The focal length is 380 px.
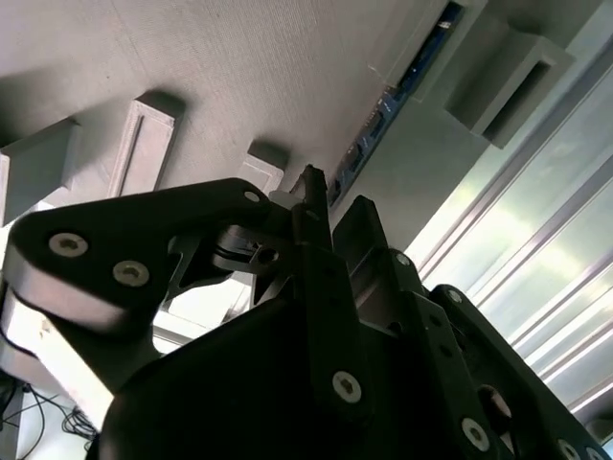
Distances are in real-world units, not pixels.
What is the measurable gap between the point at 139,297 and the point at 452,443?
0.200 ft

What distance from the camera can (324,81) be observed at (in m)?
0.148

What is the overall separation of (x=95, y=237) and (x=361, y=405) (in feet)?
0.197

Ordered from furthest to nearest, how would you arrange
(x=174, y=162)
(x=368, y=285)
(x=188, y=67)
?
1. (x=174, y=162)
2. (x=188, y=67)
3. (x=368, y=285)

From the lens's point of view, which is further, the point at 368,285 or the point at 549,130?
the point at 549,130

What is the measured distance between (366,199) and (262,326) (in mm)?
85

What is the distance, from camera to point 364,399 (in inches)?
2.60

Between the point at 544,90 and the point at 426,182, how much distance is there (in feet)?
0.189

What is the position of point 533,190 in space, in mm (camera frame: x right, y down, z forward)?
(107, -17, 176)

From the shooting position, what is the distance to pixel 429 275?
0.204 m

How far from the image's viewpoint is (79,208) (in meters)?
0.080

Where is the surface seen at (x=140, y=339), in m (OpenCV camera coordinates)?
(-0.031, 0.021, 0.072)

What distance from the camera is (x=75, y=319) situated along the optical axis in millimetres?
67

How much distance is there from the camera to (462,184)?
0.575 feet

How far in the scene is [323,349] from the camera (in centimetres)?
7.1

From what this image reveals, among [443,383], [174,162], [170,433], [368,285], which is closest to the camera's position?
[170,433]

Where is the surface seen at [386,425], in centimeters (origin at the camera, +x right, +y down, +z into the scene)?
(1.5, 3.6, 6.9)

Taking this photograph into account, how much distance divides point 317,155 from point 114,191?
0.291ft

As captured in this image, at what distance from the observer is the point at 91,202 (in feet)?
0.273

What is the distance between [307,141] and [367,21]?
0.050 meters

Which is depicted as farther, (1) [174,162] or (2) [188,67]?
(1) [174,162]

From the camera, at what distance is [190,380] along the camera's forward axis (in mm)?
61

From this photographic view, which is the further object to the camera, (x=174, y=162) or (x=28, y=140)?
(x=174, y=162)
